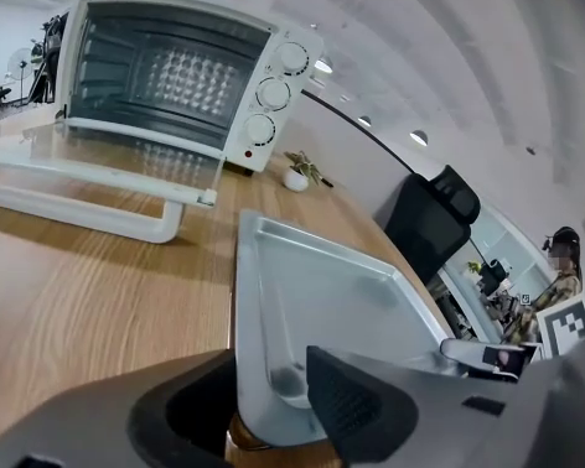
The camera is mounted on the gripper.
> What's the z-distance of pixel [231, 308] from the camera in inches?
Roughly 5 inches.
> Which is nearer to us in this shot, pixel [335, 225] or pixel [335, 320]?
Looks like pixel [335, 320].
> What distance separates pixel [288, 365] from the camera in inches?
Its depth is about 4 inches.
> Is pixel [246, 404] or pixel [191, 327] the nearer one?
That would be pixel [246, 404].
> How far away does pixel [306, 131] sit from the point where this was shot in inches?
Approximately 26 inches.
